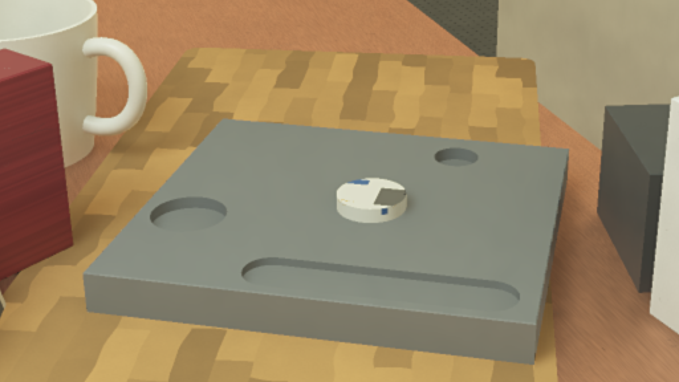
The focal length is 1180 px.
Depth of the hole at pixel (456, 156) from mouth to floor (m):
0.007 meters
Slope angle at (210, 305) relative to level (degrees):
90 degrees
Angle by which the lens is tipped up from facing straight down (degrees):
64 degrees
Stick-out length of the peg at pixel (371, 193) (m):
0.007 meters
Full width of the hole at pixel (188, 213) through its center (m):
0.036 meters
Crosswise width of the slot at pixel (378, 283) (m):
0.025 meters
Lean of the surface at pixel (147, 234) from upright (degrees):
90 degrees
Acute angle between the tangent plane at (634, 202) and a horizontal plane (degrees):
90 degrees
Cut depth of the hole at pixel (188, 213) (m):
0.006 meters
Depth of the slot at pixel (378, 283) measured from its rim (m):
0.004 meters
